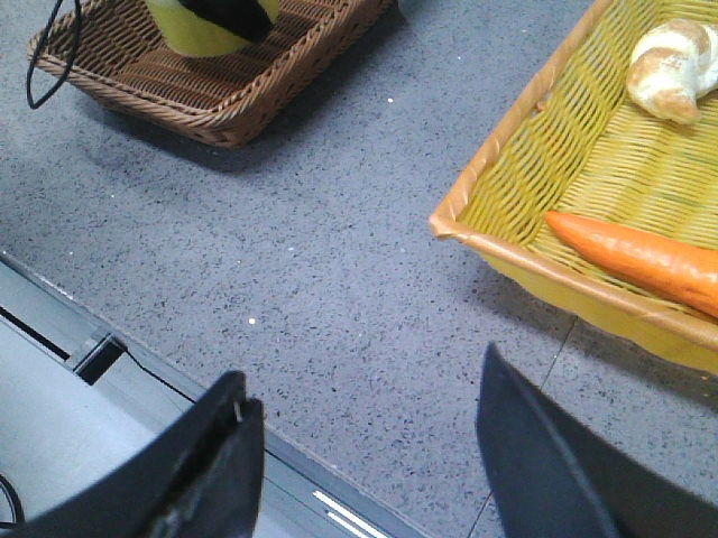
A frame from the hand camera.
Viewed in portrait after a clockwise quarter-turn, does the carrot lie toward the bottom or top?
bottom
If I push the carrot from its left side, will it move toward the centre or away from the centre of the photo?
away from the centre
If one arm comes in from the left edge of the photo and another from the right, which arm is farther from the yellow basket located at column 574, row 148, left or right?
left
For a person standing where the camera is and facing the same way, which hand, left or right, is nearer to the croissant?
right
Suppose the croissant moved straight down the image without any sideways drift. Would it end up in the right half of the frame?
yes
